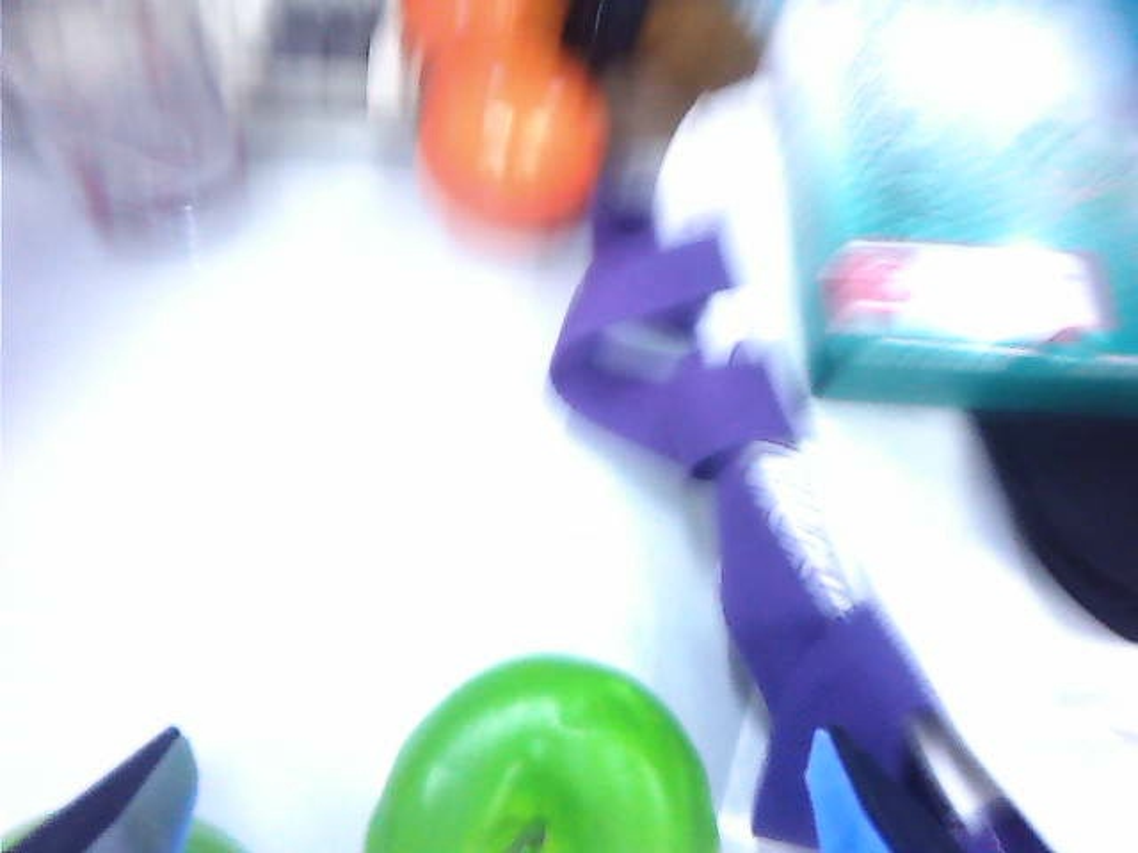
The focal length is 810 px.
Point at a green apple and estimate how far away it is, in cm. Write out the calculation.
Position in the image: (543, 765)
Edge pixels: (399, 754), (697, 754)
Span in the image = 697 − 399 = 298 px
Real span ≈ 6.9 cm
Depth = focal length × real span ÷ span in the image = 810 × 6.9 ÷ 298 = 18.8 cm
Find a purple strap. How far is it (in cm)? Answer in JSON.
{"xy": [712, 391], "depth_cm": 24.7}
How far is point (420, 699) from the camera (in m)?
0.25
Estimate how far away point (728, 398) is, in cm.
24.4
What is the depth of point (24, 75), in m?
0.30
